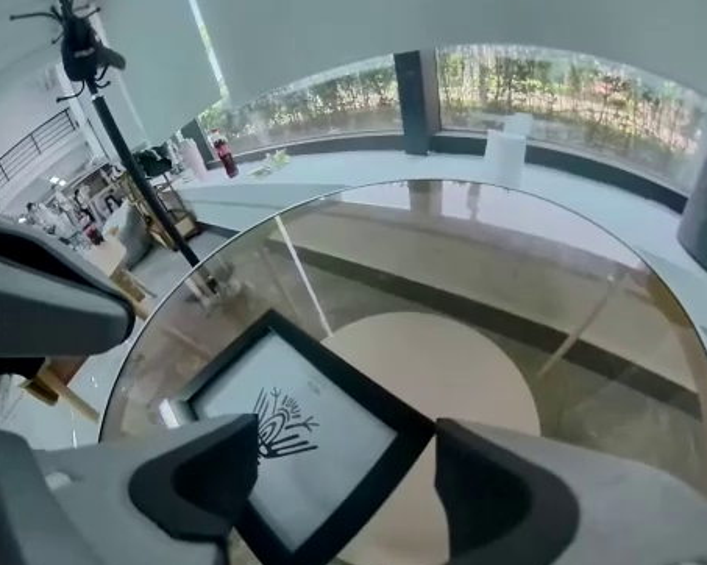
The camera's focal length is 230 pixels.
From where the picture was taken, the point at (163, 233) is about 171 cm away.
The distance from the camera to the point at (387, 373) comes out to 40 cm.
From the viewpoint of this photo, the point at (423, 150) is 68 cm away.
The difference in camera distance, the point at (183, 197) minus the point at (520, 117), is 91 cm.
